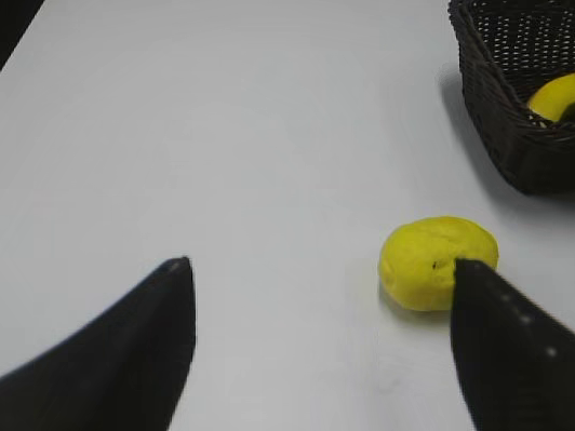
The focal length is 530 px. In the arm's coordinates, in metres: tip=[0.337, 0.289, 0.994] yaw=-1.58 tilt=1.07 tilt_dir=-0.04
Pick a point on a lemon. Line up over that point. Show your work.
Lemon: at (419, 253)
Where the gripper would land: below the image
Error right in the image: about 0.078 m
Error up in the image: about 0.129 m
Image right, in the arm's axes = (cos(yaw), sin(yaw)) = (cos(-1.58), sin(-1.58)) = (-0.009, -1.000)
Image up, in the arm's axes = (-sin(yaw), cos(yaw)) = (1.000, -0.009)
Move = error right * image right + error up * image up = 0.078 * (-0.009, -1.000) + 0.129 * (1.000, -0.009) = (0.128, -0.079) m
Target = tip + move = (0.337, 0.289) + (0.128, -0.079) = (0.465, 0.210) m
Distance to move = sqrt(0.128^2 + (-0.079)^2) = 0.150 m
Lined up to begin with (within 0.02 m)? 0.150 >= 0.02, so no
